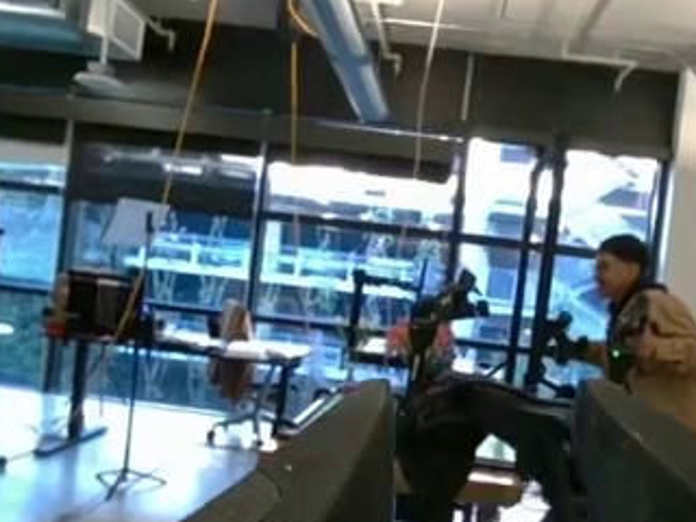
- Depth to point (x=453, y=22), please. Roughly is fine. Reply in plain English.
- Roughly 5.0 m.
- Guess how far point (x=442, y=479) is from the lens. Roughly is fine. Reply in plain English.
- About 0.7 m.
- What is the depth value of point (x=125, y=377)? Roughly is fine. Reply in plain English.
- 5.2 m, roughly.
